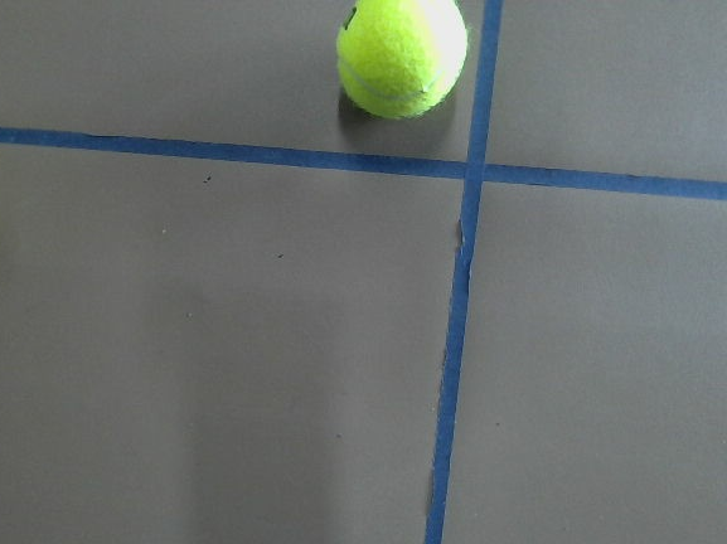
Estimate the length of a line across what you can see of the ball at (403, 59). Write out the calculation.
True span ~ 6.4 cm
Edge pixels: (338, 59), (464, 59)
Apparent span = 464 - 338 = 126 px
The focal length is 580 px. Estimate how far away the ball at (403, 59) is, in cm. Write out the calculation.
Depth = focal length * true span / apparent span = 580 * 6.4 / 126 = 29.5 cm
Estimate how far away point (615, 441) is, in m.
0.337
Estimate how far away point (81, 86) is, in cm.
36.3
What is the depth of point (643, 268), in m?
0.332
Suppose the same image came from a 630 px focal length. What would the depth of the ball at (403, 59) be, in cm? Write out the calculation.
Depth = focal length * true span / apparent span = 630 * 6.4 / 126 = 32.0 cm
